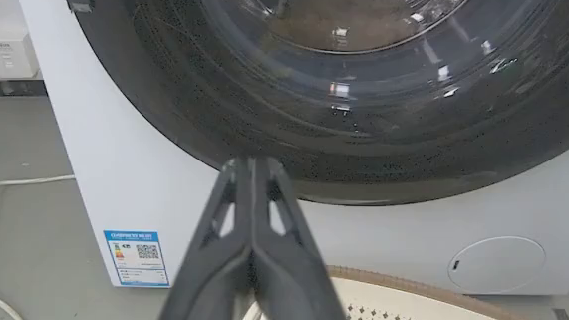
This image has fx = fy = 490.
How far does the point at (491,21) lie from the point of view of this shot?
Its depth is about 0.445 metres.
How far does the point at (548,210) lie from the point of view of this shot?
Its depth is about 0.562 metres.
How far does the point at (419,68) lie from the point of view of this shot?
Its depth is about 0.468 metres.
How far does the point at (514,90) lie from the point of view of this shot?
Its depth is about 0.416 metres.
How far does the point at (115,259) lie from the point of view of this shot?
Its depth is about 0.629 metres.
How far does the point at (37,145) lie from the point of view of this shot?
Its depth is about 0.974 metres.
